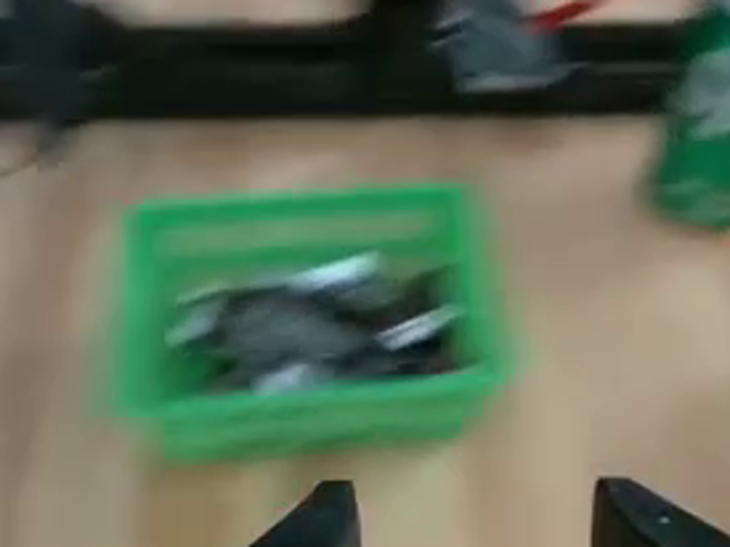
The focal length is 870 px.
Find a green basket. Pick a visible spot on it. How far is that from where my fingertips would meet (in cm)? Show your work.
Where the fingertips would meet: at (496, 525), depth ≈ 10.9 cm
Green basket: at (234, 237), depth ≈ 38.6 cm
Ahead = object depth - fingertip depth = 38.6 - 10.9 = 27.7 cm
Right of the fingertips ≈ -9.0 cm
Down from the fingertips ≈ -8.1 cm
Distance = √(ahead² + right² + down²) = √(27.7² + (-9.0)² + (-8.1)²) = 30.2 cm
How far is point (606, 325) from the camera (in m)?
0.411
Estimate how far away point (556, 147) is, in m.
0.491
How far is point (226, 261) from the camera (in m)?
0.393
